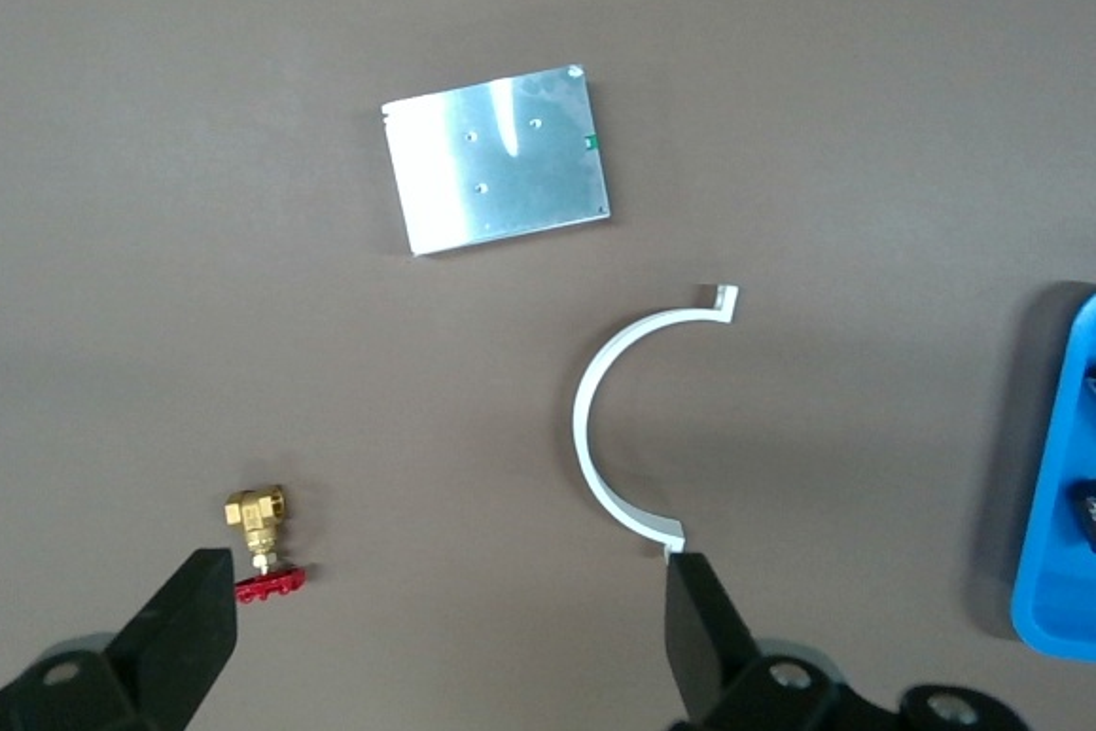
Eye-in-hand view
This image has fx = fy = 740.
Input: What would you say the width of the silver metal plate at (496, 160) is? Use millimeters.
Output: It's about 131mm across.
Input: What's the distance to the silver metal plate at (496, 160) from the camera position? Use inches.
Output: Roughly 18in.
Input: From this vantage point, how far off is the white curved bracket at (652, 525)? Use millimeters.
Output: It's roughly 513mm from the lens.
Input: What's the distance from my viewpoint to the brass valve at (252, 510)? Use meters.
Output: Estimated at 0.51m.
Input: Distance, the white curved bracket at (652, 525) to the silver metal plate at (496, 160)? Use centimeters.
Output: It's about 27cm.
